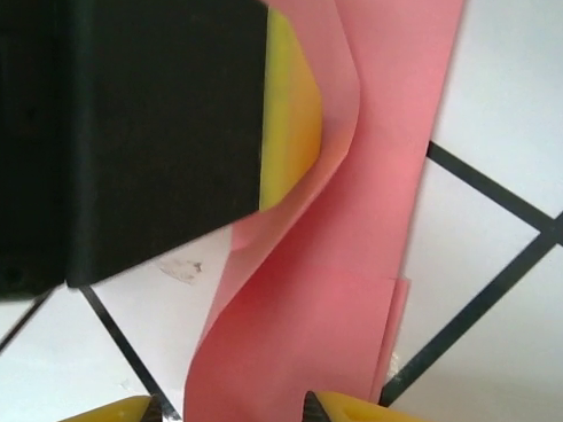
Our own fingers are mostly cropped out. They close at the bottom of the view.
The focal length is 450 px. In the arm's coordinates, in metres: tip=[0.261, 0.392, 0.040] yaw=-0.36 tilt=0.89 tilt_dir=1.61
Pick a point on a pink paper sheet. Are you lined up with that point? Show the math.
Pink paper sheet: at (306, 312)
Going straight down, the gripper lands at: (275, 416)
Gap right in the image ~ 0.010 m
Gap up in the image ~ 0.025 m
Image right, in the arm's axes = (cos(yaw), sin(yaw)) = (cos(-0.36), sin(-0.36)) = (0.936, -0.352)
Image up, in the arm's axes = (-sin(yaw), cos(yaw)) = (0.352, 0.936)
Move = gap right * image right + gap up * image up = 0.010 * (0.936, -0.352) + 0.025 * (0.352, 0.936) = (0.018, 0.020) m
Goal = tip + move = (0.261, 0.392) + (0.018, 0.020) = (0.279, 0.412) m
Distance to move = sqrt(0.018**2 + 0.020**2) = 0.027 m
Lined up (within 0.02 m)? 0.027 >= 0.02, so no
